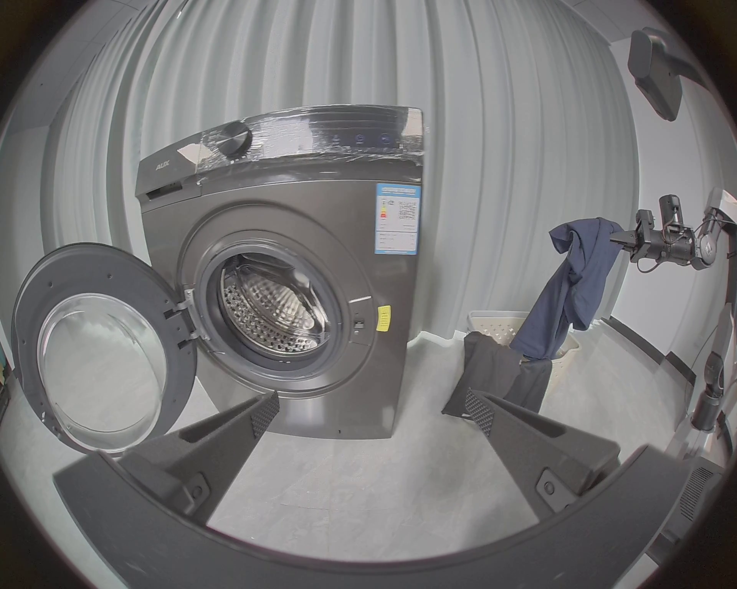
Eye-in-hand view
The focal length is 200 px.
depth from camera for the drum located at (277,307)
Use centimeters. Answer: 67.1 cm
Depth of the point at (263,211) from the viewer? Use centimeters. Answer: 28.9 cm
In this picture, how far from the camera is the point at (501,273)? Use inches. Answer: 38.4 in
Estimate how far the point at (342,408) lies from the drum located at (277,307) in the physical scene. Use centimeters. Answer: 41.0 cm
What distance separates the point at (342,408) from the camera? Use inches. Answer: 18.7 in
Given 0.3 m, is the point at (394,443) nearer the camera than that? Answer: nope
